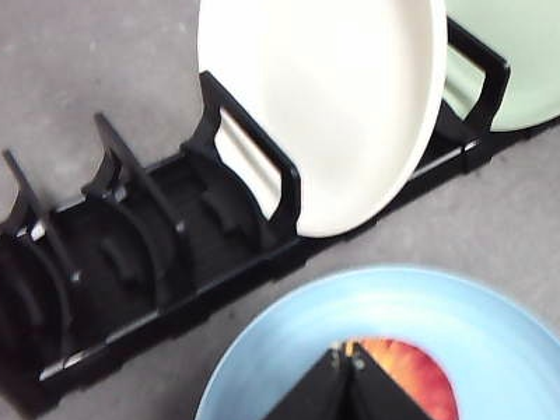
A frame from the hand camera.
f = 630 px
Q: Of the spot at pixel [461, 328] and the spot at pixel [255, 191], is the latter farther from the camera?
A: yep
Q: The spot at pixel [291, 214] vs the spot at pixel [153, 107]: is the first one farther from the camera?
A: nope
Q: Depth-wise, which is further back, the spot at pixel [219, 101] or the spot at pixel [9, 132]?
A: spot at pixel [9, 132]
